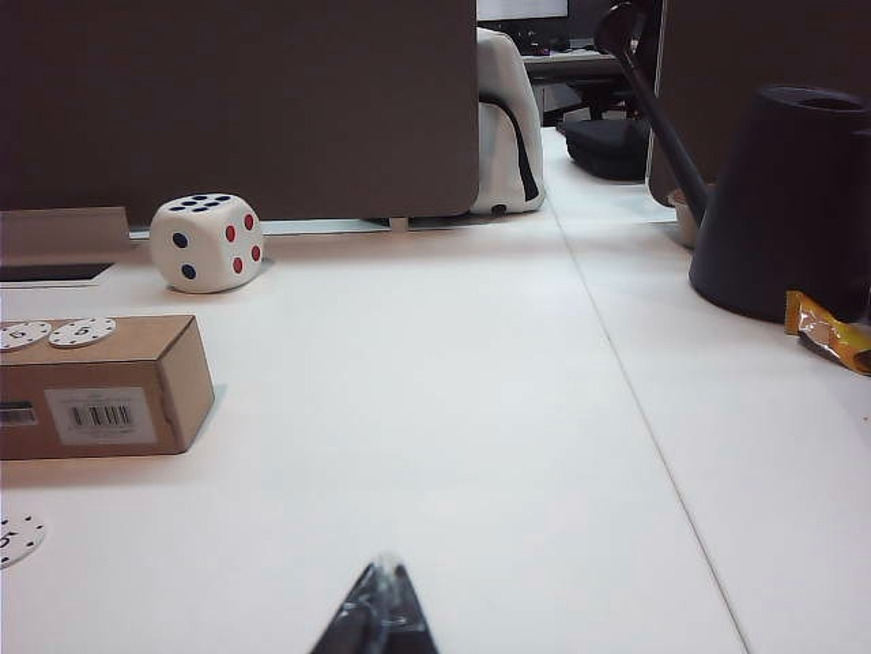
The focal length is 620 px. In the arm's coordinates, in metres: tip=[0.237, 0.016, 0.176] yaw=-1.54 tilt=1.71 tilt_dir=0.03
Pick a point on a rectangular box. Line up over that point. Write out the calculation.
Rectangular box: pixel (131, 394)
Where the gripper would land: below the picture
Error right in the picture ≈ -0.189 m
Error up in the picture ≈ 0.246 m
Picture right, in the arm's axes = (cos(yaw), sin(yaw)) = (cos(-1.54), sin(-1.54)) = (0.031, -1.000)
Picture up, in the arm's axes = (-sin(yaw), cos(yaw)) = (1.000, 0.031)
Move = error right × picture right + error up × picture up = -0.189 × (0.031, -1.000) + 0.246 × (1.000, 0.031) = (0.240, 0.197) m
New position = tip + move = (0.237, 0.016) + (0.240, 0.197) = (0.477, 0.213) m
Distance to move = √(0.240² + 0.197²) = 0.310 m
Lined up to begin with (within 0.02 m)? 0.310 ≥ 0.02, so no
